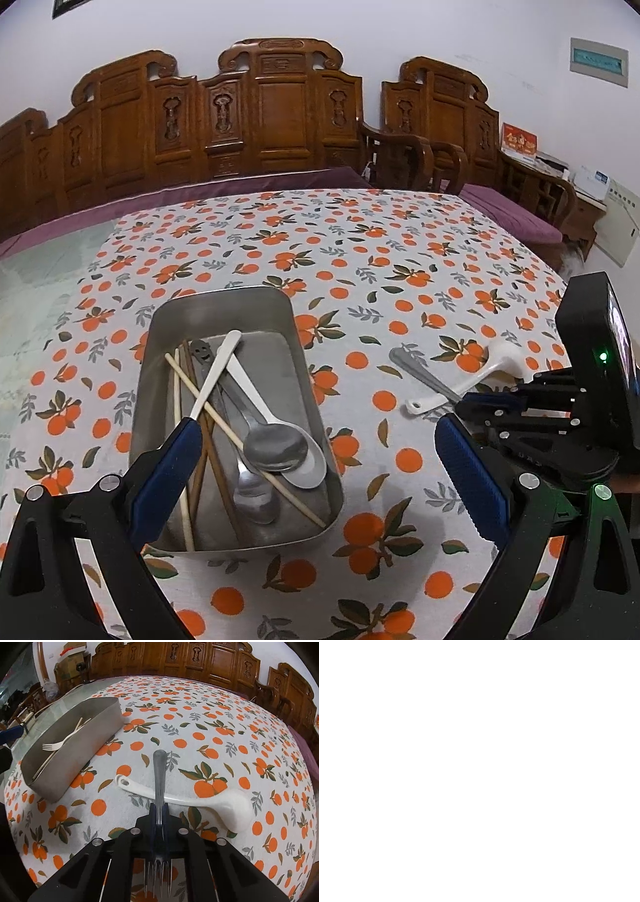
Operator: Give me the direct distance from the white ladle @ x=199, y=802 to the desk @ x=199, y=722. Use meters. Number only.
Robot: 0.169
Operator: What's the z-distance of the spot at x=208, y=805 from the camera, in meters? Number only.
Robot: 0.124
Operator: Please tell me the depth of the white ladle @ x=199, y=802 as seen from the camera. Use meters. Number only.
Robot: 0.129
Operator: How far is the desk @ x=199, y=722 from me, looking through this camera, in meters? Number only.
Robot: 0.220
